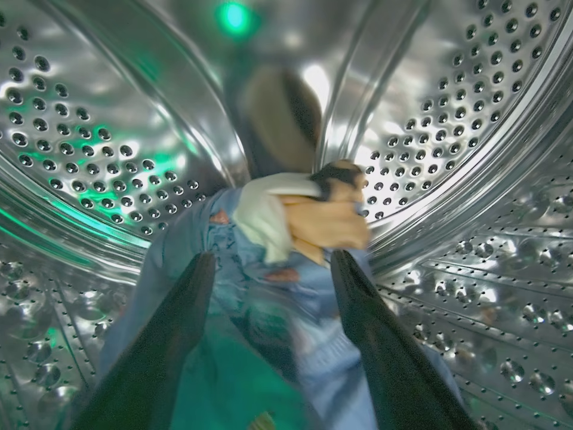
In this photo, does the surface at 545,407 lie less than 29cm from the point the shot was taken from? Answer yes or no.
Yes.
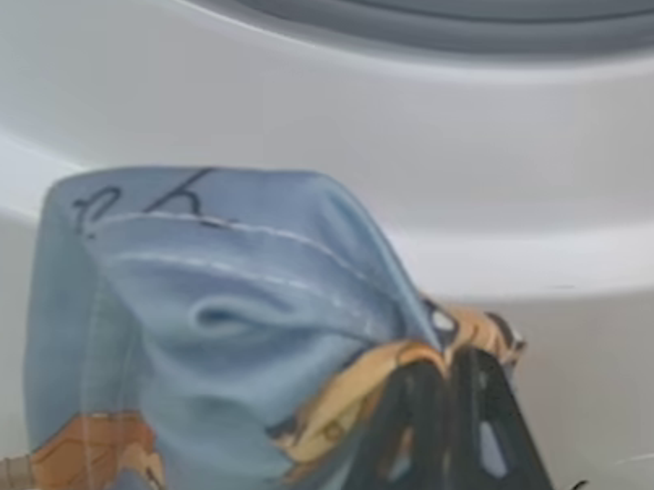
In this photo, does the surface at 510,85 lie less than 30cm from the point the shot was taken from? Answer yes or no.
Yes.
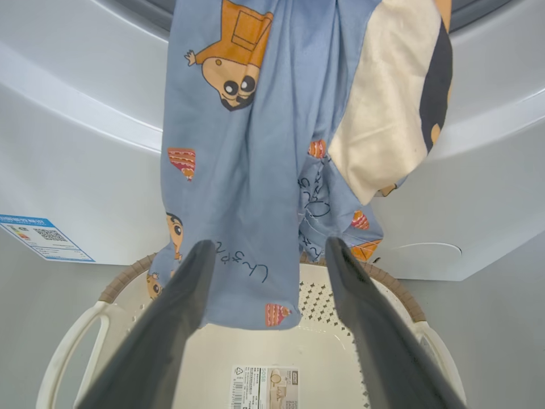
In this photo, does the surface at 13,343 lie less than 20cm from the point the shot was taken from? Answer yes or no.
No.
